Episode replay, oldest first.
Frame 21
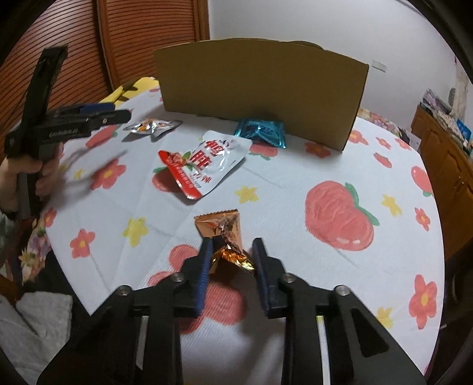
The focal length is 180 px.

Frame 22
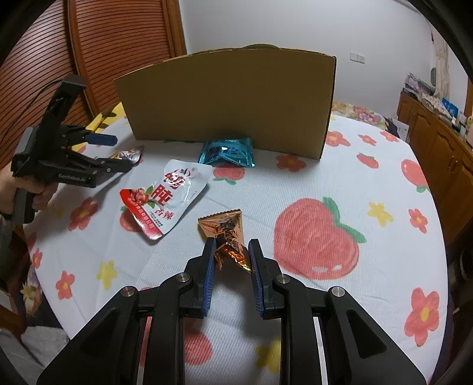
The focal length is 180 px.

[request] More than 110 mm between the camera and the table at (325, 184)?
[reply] yes
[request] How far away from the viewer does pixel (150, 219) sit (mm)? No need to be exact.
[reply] ~147 mm
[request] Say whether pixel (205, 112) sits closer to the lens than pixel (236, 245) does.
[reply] no
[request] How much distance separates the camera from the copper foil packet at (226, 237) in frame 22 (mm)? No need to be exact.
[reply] ~113 mm
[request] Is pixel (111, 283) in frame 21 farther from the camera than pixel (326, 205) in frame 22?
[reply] no
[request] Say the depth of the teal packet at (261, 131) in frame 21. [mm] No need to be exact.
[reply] ~204 mm
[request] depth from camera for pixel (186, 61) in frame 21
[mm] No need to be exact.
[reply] ~199 mm
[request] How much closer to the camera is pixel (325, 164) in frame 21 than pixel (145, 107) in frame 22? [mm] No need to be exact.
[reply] 37 mm
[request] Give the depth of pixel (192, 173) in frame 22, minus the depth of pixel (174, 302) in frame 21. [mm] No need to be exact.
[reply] 114 mm
